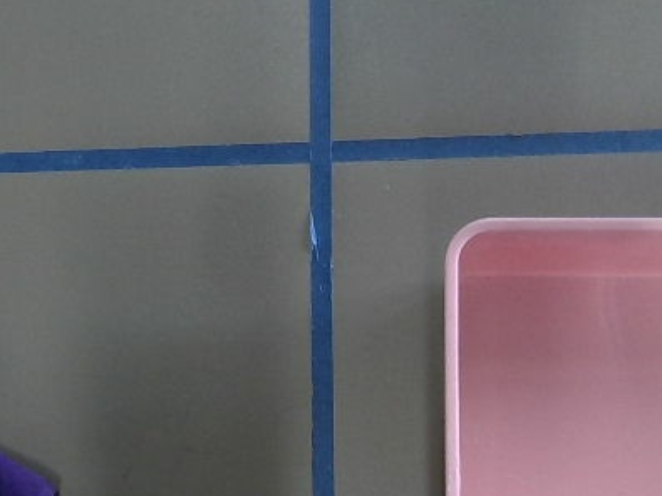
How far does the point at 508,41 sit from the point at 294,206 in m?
0.126

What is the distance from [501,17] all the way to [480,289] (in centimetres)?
12.7

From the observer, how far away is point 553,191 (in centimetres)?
36.1

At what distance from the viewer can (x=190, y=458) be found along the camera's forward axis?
14.08 inches

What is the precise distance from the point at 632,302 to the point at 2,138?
1.008 ft

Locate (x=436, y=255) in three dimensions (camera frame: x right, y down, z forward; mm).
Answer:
(49, 4, 361)

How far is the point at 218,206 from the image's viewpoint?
0.369 metres

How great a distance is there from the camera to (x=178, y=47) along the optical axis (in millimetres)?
377

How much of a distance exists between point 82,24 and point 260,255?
0.145 m

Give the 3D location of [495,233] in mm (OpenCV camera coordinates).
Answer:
(55, -5, 263)

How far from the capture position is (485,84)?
368 millimetres

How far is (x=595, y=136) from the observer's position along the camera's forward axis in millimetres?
363

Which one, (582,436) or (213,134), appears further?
(213,134)

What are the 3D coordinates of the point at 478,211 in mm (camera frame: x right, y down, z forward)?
(68, -16, 362)

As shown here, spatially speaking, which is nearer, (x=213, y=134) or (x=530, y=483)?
(x=530, y=483)

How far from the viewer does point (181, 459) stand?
0.358 metres

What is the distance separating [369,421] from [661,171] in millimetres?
174

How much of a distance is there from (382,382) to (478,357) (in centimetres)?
4.5

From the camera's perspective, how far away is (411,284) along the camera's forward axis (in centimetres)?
36.0

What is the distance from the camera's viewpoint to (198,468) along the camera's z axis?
357 millimetres
